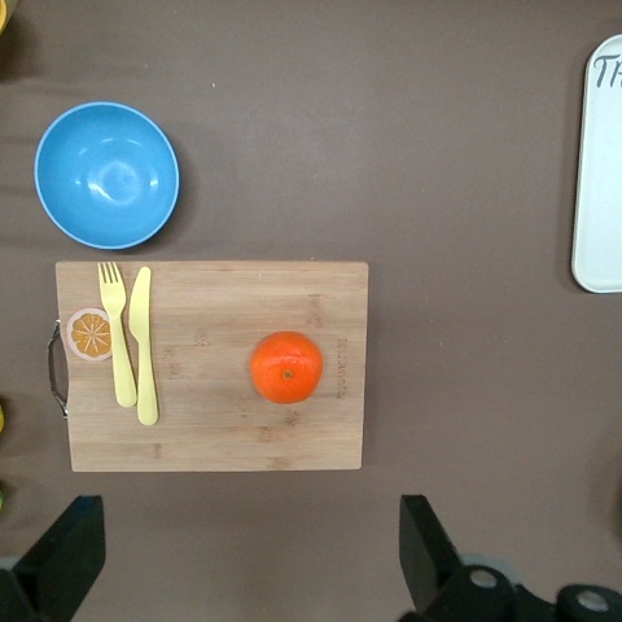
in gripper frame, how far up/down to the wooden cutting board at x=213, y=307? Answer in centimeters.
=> up: 3.9 cm
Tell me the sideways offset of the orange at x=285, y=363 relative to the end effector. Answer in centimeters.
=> right: 1.0 cm
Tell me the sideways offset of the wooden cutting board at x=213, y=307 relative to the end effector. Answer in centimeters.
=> left: 6.7 cm
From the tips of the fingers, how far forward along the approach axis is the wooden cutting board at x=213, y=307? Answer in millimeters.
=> 372 mm
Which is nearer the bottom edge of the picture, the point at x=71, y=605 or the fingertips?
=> the point at x=71, y=605
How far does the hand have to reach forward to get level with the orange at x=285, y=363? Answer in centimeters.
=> 32.0 cm
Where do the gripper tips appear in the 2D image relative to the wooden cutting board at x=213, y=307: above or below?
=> below
